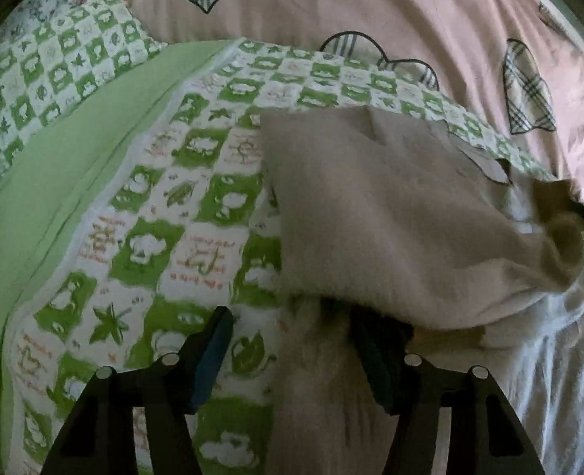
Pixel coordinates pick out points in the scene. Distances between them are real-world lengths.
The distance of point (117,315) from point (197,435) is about 8cm.
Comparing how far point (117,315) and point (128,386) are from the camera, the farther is point (117,315).
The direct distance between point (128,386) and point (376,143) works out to 22cm.
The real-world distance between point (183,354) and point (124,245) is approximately 10cm.
